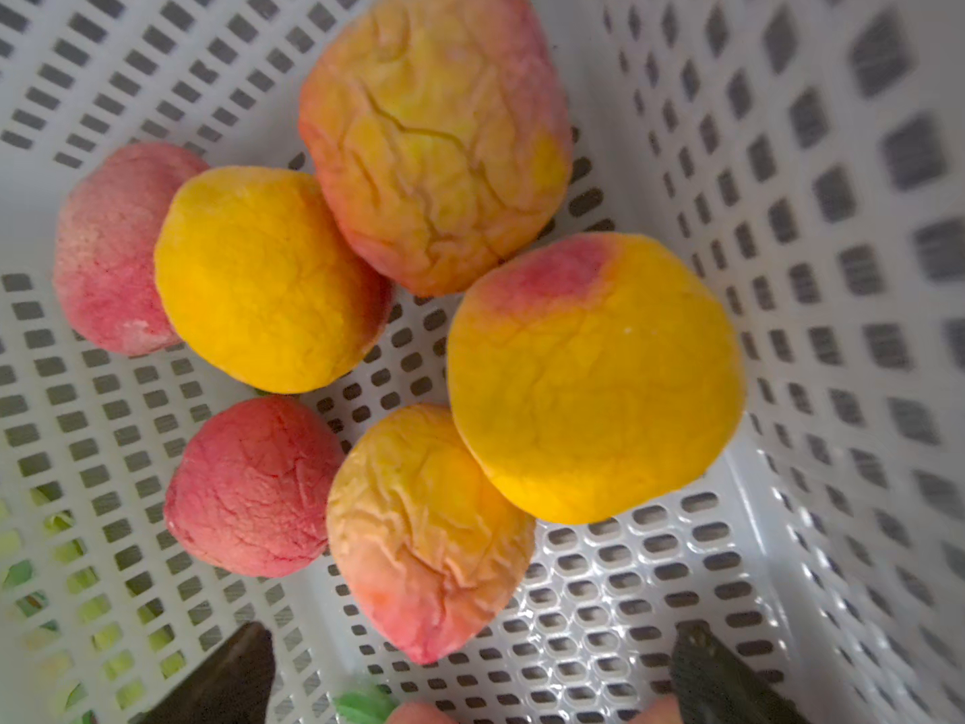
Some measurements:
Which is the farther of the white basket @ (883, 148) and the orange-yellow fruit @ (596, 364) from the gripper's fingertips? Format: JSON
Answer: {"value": "white basket"}
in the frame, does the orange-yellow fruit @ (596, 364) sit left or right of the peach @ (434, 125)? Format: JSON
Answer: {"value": "right"}
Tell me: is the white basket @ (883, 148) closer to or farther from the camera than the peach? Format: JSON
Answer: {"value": "closer"}
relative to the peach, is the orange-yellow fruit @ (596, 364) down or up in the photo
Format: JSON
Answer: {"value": "down"}
